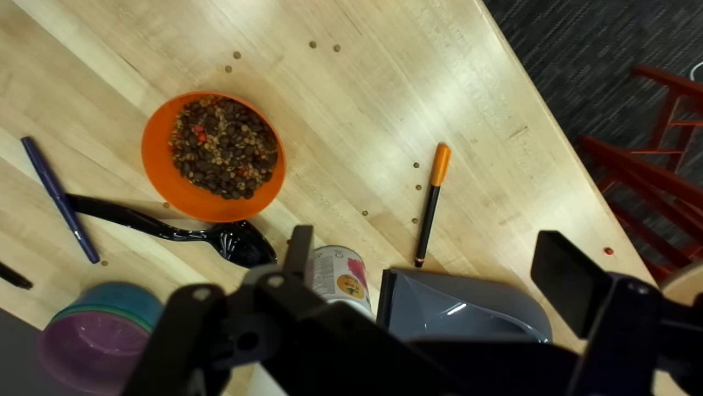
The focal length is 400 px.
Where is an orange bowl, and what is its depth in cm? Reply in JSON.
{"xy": [204, 205], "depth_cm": 39.1}
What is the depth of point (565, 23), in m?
1.31
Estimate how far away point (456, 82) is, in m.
0.37
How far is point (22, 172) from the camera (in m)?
0.40
